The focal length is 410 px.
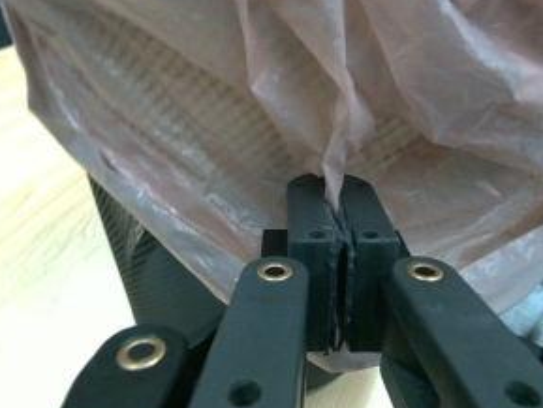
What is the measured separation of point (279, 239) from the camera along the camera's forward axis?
98 millimetres

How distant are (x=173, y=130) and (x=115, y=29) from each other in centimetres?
2.9

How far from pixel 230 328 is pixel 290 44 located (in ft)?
0.225

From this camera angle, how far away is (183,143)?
0.117 metres

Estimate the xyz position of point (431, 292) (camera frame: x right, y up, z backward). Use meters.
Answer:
(0.028, -0.015, -0.069)

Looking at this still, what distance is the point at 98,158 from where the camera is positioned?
0.112m

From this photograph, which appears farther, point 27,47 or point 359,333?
point 27,47

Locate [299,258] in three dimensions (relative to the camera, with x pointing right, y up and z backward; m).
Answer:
(0.006, -0.011, -0.084)

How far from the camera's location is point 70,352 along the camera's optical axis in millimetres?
274

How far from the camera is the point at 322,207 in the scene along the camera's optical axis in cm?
9.6

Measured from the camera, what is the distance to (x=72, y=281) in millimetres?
313

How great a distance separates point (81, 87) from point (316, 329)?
0.088 metres

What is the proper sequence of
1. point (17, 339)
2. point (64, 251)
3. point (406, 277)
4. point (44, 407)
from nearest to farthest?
point (406, 277)
point (44, 407)
point (17, 339)
point (64, 251)

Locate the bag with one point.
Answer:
(461, 81)

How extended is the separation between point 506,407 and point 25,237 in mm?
368

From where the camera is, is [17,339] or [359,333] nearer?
[359,333]

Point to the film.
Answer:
[333,190]

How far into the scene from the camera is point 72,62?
11.1cm

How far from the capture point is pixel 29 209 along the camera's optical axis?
360 millimetres

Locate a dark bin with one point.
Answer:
[151, 279]
